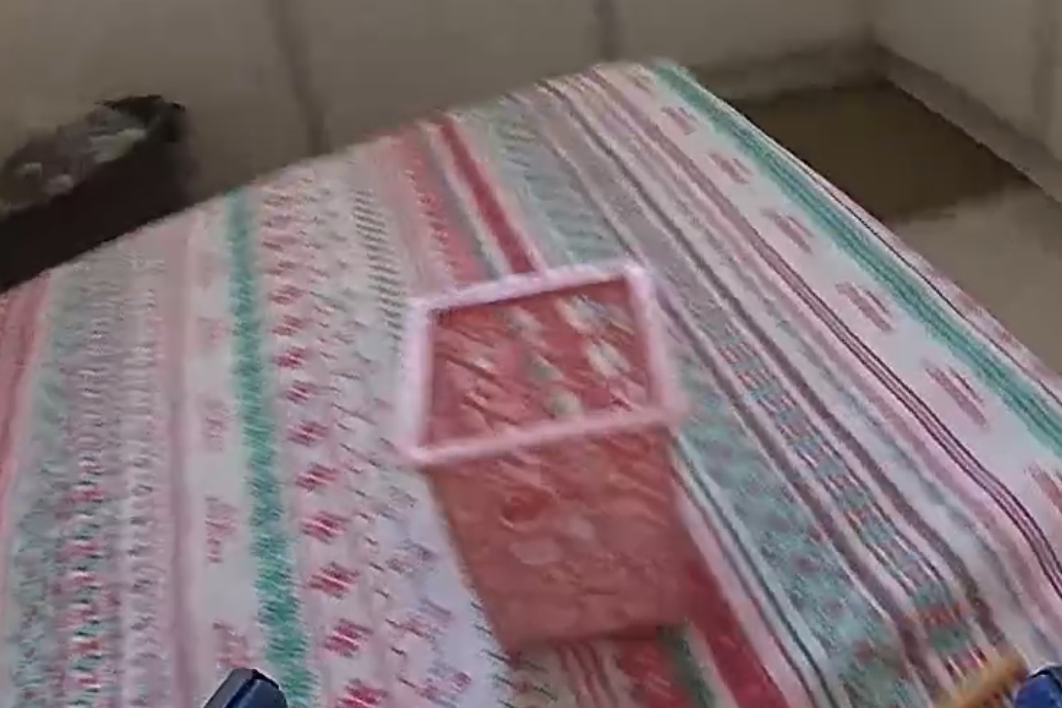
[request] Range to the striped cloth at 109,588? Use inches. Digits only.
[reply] 13.1
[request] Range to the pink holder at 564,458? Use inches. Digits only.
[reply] 10.3
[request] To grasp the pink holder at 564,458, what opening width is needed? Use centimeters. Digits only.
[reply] 7.5
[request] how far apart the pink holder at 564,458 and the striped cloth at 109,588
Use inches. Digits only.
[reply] 9.1
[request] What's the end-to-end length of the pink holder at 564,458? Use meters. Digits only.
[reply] 0.131
